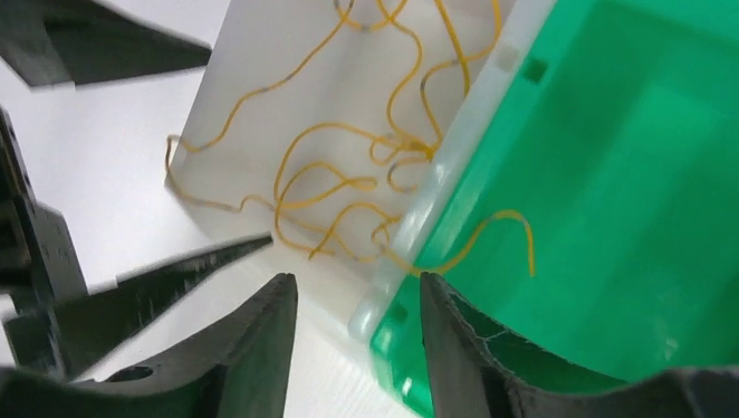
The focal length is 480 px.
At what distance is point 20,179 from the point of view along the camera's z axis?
18.1 centimetres

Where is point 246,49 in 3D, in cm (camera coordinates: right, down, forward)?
(-7.5, -9.6, 29.4)

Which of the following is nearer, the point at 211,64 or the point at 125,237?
the point at 211,64

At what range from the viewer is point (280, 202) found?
0.281 m

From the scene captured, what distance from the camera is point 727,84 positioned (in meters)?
0.169

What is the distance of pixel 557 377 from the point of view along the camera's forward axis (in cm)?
7.0

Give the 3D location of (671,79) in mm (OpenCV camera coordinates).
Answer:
(115, -49, 187)

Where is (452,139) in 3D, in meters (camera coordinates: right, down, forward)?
(0.027, -0.022, 0.158)

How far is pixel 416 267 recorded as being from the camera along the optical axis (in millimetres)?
162

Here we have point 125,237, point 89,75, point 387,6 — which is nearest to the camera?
point 89,75

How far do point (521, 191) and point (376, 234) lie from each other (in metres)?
0.076

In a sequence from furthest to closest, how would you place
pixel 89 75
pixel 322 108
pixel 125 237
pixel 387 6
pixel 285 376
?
pixel 125 237, pixel 322 108, pixel 387 6, pixel 89 75, pixel 285 376

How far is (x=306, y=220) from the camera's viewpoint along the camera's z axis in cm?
27.3

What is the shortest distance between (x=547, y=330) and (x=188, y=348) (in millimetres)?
175

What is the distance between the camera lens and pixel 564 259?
8.40 inches

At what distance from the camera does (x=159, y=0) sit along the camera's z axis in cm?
32.7

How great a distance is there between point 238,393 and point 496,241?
0.546 feet

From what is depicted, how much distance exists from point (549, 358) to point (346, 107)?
20.0 centimetres

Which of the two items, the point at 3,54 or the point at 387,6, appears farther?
the point at 387,6

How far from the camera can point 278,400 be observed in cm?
11.4

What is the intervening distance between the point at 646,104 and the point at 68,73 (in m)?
0.233

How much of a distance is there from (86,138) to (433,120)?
0.281 m

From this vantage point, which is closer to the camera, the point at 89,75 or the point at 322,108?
the point at 89,75
